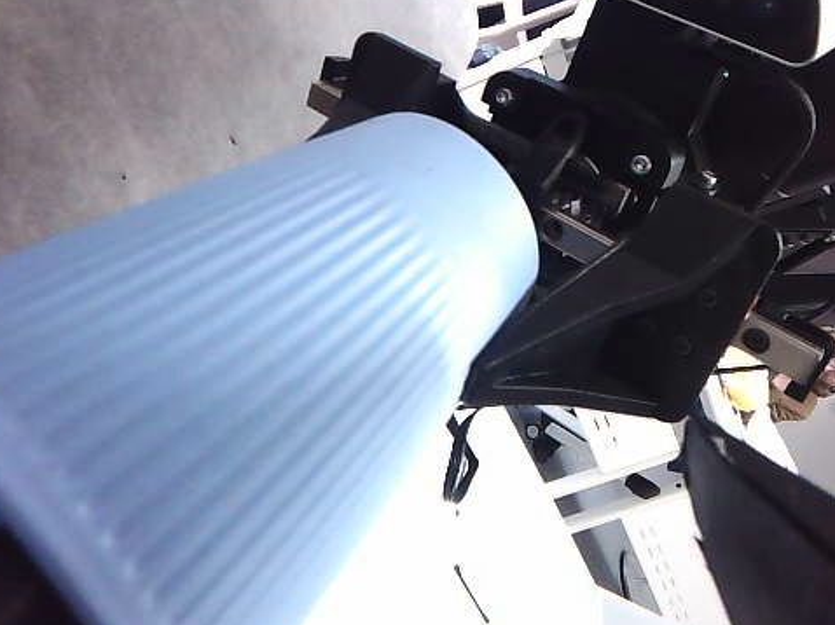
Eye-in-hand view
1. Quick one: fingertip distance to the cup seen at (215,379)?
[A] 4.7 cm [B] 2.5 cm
A
